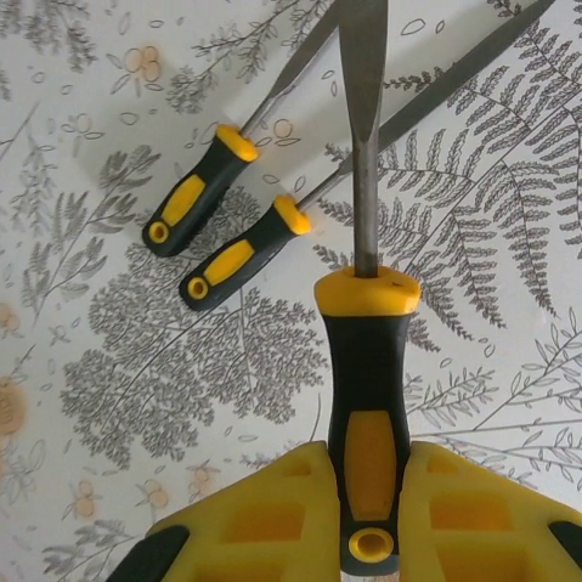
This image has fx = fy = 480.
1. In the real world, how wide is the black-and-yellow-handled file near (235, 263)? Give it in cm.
Around 1.5cm across.
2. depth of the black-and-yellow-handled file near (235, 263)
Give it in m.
0.180m or so.
